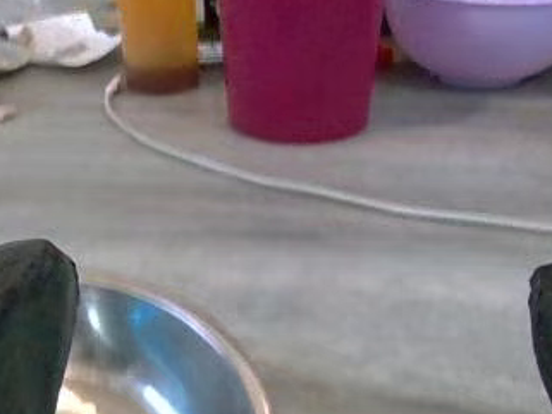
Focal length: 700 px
The point at (492, 287) has a depth from the camera of 260 mm.
The point at (384, 330) appears at a camera distance of 237 mm.
The camera's distance to the point at (233, 21) comes out to 373 mm.
